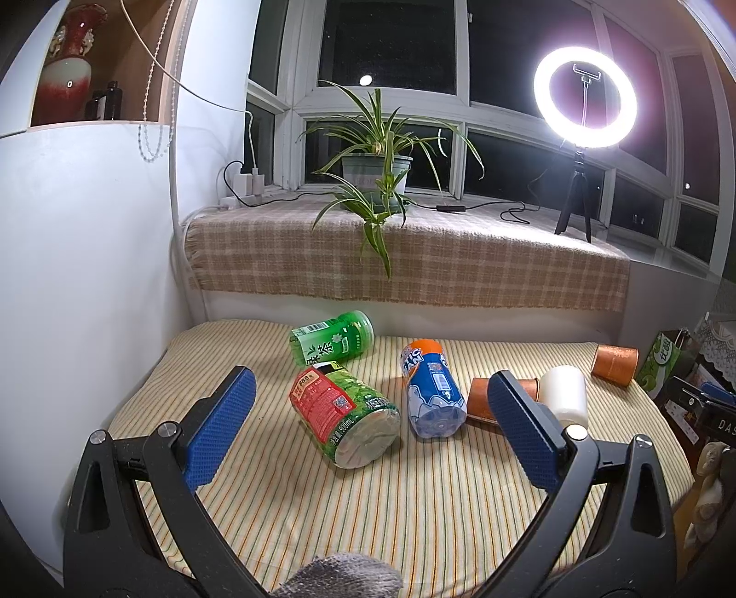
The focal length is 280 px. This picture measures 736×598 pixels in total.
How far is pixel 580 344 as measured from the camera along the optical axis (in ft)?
1.560

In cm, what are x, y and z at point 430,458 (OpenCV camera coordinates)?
(7.0, 18.5, 27.2)

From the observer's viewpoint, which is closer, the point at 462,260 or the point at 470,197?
the point at 462,260

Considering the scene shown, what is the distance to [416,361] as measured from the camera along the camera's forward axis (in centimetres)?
34.9

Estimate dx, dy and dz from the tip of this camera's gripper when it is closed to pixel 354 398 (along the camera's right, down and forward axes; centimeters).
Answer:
(-1.2, 6.3, 11.9)

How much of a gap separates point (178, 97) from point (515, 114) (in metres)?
1.253

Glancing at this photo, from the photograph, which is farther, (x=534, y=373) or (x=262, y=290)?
(x=262, y=290)

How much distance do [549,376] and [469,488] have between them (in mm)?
175

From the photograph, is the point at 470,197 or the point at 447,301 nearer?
the point at 447,301

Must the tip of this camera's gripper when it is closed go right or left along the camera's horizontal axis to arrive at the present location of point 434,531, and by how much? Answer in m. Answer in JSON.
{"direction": "right", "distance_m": 0.062}

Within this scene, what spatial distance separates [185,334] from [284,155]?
0.872m

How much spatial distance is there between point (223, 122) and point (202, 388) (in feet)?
1.944

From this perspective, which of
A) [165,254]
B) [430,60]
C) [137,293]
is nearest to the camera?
[137,293]

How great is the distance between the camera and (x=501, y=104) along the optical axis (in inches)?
37.36

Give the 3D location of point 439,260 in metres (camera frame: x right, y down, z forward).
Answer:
(0.116, -0.052, 0.454)

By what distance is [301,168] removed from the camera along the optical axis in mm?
1118

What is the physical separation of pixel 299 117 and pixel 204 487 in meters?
1.242

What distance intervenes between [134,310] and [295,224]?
0.318m

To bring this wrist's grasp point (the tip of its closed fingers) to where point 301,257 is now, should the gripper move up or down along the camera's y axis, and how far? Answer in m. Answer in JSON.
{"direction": "up", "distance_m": 0.092}

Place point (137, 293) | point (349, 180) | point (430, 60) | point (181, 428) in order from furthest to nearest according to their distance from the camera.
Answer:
point (430, 60)
point (349, 180)
point (137, 293)
point (181, 428)

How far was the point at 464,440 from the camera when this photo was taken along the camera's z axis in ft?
0.959

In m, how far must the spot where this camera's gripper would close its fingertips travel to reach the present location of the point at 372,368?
0.299

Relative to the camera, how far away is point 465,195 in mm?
1147

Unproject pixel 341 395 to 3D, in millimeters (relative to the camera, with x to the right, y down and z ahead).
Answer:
(-26, 98, 255)

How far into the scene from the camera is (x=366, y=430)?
237 millimetres

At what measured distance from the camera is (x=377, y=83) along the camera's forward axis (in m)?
0.957

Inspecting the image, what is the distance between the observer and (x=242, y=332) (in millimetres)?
479
